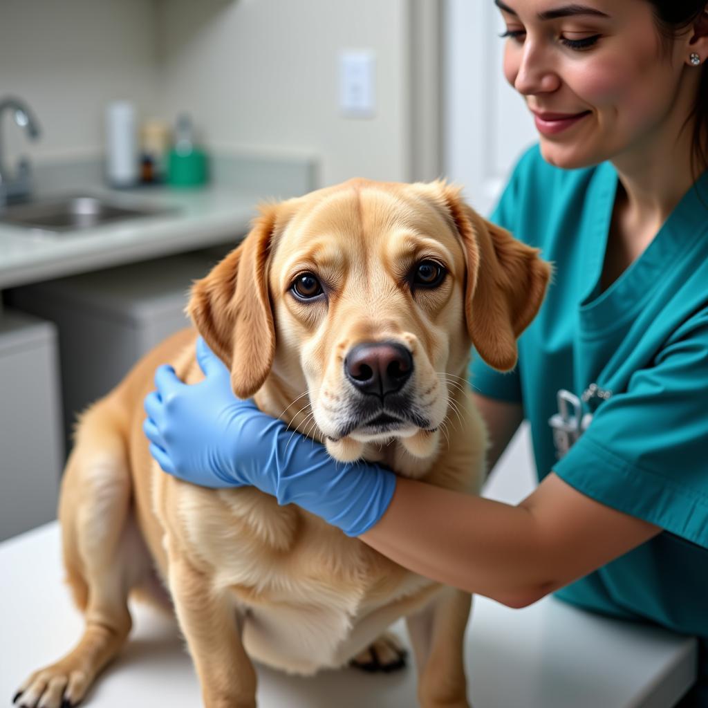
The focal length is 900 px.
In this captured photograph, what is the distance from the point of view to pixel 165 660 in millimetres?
1042

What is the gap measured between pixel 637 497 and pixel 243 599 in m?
0.42

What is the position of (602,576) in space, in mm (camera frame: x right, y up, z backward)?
(308, -276, -1121)

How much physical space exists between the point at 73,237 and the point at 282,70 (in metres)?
0.81

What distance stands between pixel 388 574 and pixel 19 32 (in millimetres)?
2292

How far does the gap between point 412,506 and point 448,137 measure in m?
1.70

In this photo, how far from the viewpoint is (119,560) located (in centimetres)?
110

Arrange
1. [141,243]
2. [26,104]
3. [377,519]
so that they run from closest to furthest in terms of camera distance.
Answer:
[377,519] → [141,243] → [26,104]

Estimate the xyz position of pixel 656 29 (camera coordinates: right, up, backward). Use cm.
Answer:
(31, 33, -93)

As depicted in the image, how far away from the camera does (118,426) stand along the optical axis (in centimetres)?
118

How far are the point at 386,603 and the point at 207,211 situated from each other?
69.2 inches

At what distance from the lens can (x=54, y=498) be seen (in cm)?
222

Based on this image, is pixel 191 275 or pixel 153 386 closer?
pixel 153 386

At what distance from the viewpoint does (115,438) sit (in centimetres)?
115

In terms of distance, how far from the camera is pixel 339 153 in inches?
101

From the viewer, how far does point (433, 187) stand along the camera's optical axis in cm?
99

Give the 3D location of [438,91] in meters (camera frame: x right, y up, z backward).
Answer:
(0.22, 0.70, -2.40)

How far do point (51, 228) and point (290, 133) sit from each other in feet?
2.42

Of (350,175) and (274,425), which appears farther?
(350,175)

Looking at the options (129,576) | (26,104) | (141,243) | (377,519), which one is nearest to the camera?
(377,519)

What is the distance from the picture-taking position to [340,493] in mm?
874

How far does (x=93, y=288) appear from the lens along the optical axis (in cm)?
245
